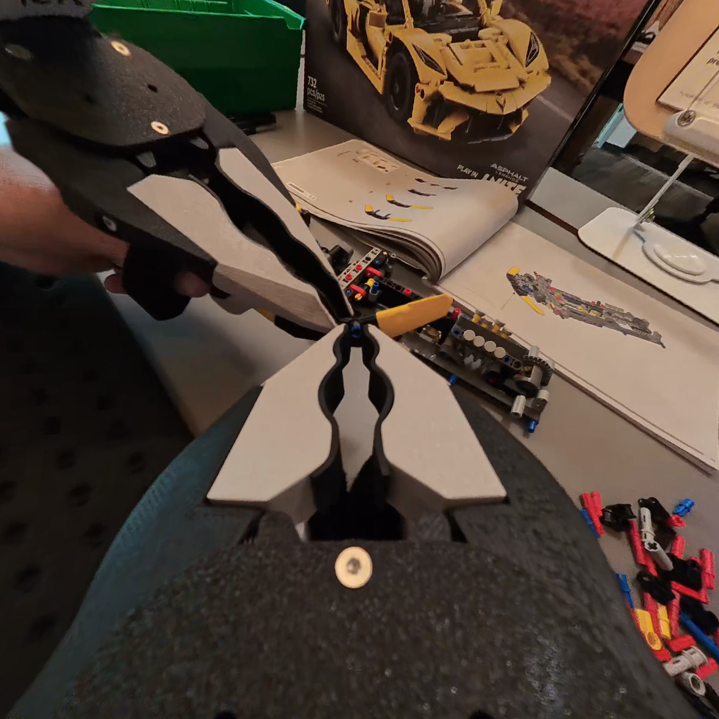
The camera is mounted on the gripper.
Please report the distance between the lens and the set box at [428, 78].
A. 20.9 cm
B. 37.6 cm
B
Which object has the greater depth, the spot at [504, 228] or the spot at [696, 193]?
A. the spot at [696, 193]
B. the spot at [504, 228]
A
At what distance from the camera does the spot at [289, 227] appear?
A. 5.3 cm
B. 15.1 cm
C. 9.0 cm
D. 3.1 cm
B
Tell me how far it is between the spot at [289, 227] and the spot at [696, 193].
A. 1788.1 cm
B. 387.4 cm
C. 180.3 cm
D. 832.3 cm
B
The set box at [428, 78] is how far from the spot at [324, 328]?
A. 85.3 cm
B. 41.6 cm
B
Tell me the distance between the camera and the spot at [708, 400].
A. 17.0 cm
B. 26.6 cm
B
